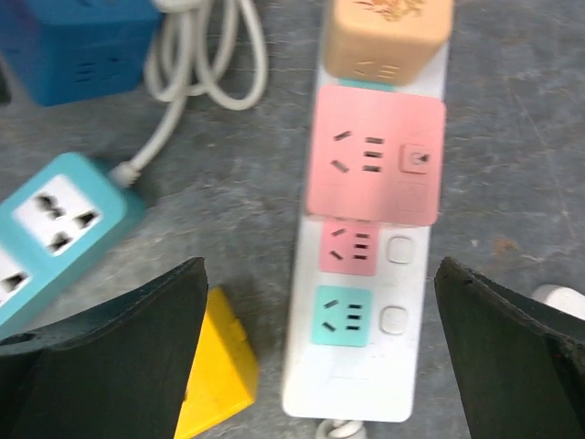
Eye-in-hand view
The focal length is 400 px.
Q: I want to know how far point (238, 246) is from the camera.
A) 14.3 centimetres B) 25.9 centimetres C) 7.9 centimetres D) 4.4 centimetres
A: B
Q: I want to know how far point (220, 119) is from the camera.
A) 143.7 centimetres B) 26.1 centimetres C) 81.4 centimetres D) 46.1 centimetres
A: B
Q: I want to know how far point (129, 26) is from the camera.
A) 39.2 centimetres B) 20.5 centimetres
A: B
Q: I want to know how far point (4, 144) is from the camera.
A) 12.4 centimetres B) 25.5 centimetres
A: B
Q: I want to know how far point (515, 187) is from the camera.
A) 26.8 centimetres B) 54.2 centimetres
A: A
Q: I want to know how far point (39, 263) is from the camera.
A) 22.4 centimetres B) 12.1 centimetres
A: A
